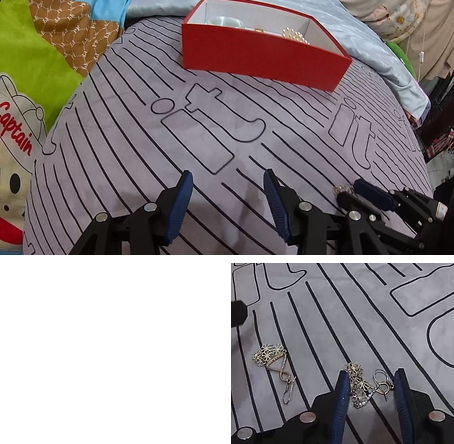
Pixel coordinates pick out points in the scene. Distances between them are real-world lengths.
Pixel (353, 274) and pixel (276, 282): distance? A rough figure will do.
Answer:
about 8 cm
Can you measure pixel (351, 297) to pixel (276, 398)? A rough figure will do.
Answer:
about 10 cm
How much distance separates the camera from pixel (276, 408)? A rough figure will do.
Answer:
about 13 cm
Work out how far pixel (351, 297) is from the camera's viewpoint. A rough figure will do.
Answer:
about 16 cm
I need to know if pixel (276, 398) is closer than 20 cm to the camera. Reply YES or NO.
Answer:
YES
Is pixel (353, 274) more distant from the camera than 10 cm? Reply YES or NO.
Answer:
YES
